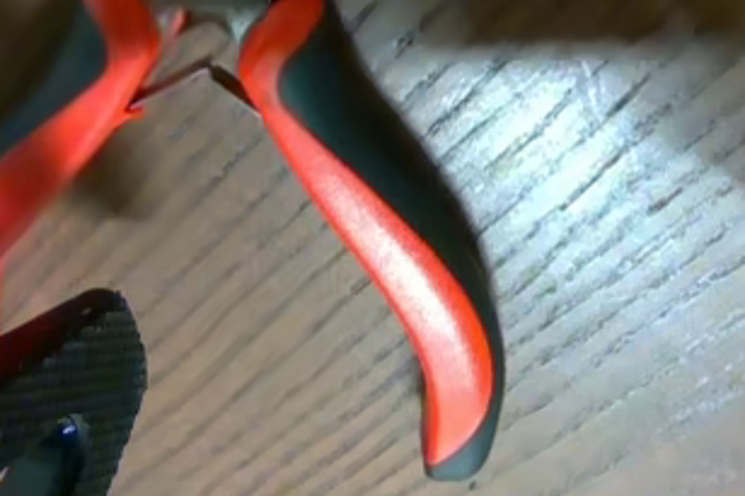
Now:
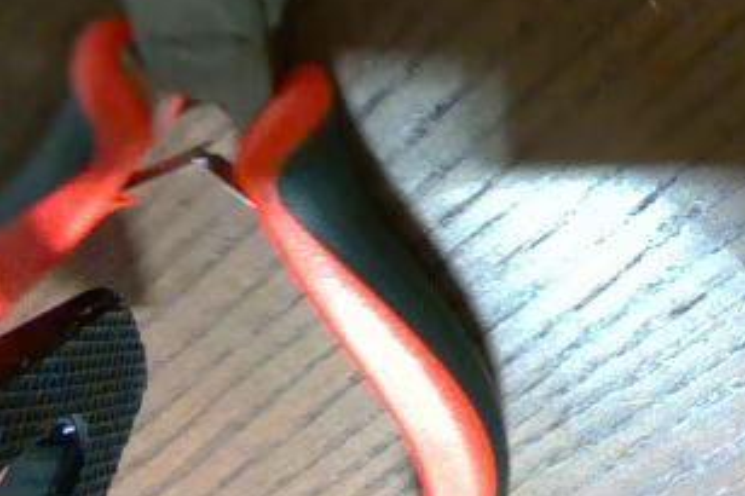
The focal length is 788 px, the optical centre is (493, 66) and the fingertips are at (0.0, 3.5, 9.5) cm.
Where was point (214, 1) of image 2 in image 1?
out of view
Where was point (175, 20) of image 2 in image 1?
out of view
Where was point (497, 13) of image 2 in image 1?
out of view
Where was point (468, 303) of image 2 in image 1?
[460, 208]
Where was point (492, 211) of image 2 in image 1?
[479, 116]
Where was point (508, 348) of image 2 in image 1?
[500, 250]
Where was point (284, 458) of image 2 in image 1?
[293, 368]
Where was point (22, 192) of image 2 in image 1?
[35, 112]
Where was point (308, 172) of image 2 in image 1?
[307, 83]
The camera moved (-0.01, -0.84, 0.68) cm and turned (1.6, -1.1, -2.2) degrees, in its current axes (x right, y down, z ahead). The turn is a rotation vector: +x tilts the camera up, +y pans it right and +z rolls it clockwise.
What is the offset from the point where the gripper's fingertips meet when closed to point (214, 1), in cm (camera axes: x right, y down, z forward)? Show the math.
In image 1: out of view, so can't triangulate
Depth by eye ≈ 7.5 cm
Right of the camera = (x - centre x) · depth / focal length = (214 - 493) · 7.5 / 788 = -2.7 cm
Down from the camera = (y - centre y) · depth / focal length = (1 - 66) · 7.5 / 788 = -0.6 cm
Offset = (right, down, depth) - fingertips = (-2.7, -0.6, 7.5) - (0.0, 3.5, 9.5) = (-2.7, -4.1, -2.0) cm
Between the fingers? no
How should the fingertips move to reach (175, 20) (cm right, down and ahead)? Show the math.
In image 1: out of view, so can't triangulate
Depth by eye ≈ 7.6 cm
Right of the camera = (x - centre x) · depth / focal length = (175 - 493) · 7.6 / 788 = -3.1 cm
Down from the camera = (y - centre y) · depth / focal length = (20 - 66) · 7.6 / 788 = -0.4 cm
Offset = (right, down, depth) - fingertips = (-3.1, -0.4, 7.6) - (0.0, 3.5, 9.5) = (-3.1, -3.9, -1.9) cm
Between the fingers? no
